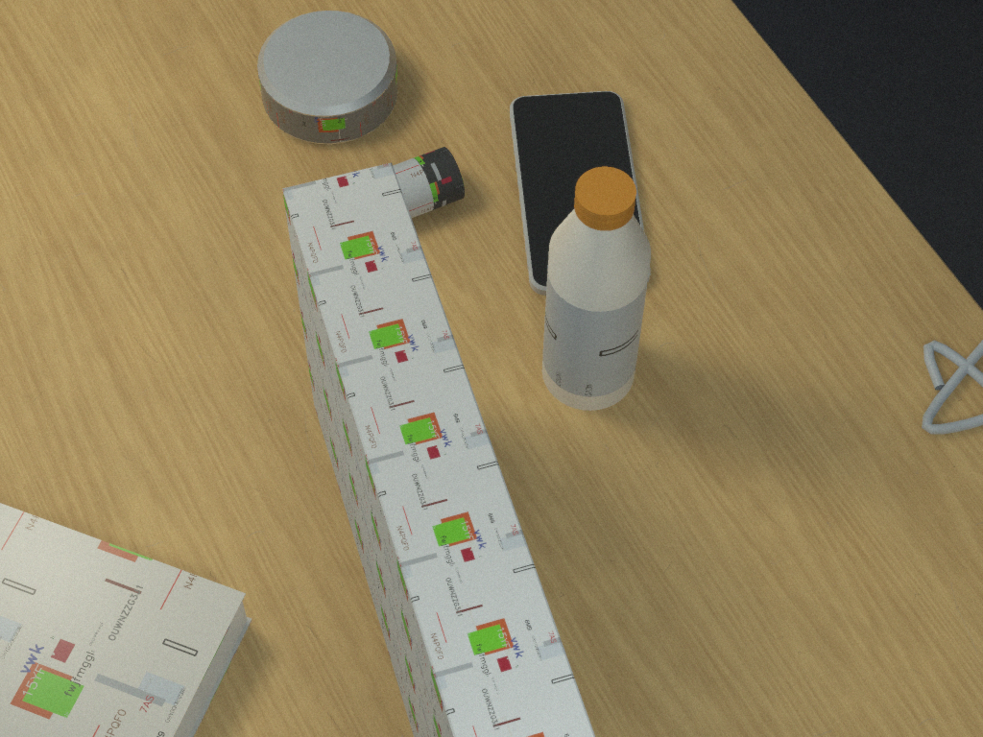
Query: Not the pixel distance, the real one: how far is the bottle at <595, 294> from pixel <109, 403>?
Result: 29.1 cm
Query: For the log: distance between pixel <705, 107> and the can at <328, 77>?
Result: 23.5 cm
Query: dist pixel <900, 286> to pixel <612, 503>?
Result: 22.6 cm
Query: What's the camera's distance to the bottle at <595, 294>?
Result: 93.5 cm
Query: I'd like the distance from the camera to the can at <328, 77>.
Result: 111.5 cm
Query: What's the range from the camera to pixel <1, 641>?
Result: 92.2 cm
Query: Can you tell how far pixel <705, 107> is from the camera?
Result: 115.0 cm
